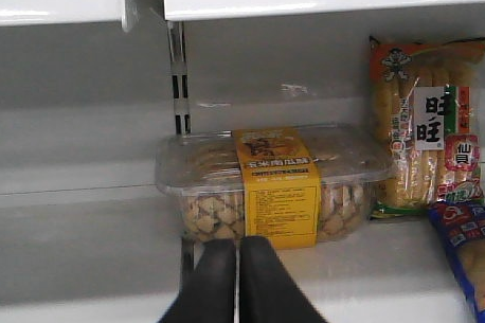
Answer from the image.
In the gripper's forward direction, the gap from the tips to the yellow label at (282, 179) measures 350 mm.
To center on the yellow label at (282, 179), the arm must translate right.
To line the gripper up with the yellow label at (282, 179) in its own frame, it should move 48 mm right and 138 mm down.
